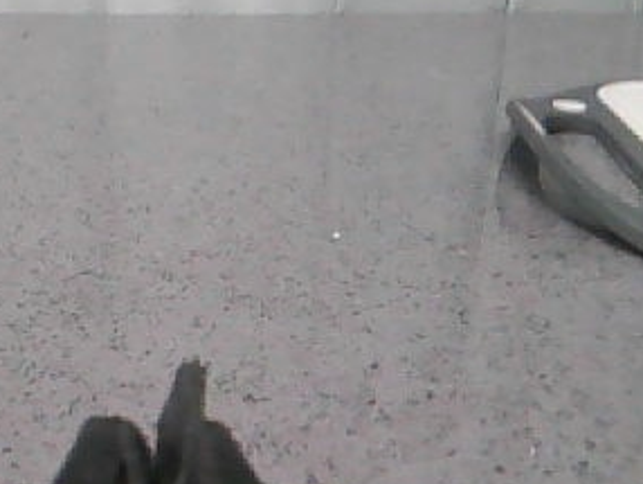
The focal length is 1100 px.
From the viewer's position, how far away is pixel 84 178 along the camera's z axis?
18.11 inches

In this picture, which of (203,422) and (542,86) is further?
(542,86)

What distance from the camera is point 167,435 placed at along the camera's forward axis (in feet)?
0.404

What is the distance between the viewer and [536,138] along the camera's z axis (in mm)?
458

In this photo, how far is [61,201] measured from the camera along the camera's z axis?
17.10 inches

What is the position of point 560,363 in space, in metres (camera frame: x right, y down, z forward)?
(0.068, 0.035, 0.332)

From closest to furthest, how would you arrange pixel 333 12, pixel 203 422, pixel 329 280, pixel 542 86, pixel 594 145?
pixel 203 422, pixel 329 280, pixel 594 145, pixel 542 86, pixel 333 12

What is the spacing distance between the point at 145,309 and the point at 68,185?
0.123m

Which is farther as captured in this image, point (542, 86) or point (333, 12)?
point (333, 12)

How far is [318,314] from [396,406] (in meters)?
0.057

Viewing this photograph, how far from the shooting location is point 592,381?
0.323m

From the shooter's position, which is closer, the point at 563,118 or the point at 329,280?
the point at 329,280

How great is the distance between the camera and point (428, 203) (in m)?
0.449

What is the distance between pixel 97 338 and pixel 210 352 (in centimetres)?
3.6

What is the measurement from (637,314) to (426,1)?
1.518ft

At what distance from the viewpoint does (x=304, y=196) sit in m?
0.449

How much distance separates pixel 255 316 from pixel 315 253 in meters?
0.056

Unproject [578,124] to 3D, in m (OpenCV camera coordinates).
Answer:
(0.119, -0.055, 0.543)

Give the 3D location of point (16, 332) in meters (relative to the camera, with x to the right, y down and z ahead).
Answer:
(-0.094, 0.028, 0.331)

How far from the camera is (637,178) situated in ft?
1.571

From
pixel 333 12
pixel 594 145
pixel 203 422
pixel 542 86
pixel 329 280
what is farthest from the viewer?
pixel 333 12

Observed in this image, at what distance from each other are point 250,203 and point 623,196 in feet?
0.485

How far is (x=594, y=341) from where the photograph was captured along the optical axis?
0.346m
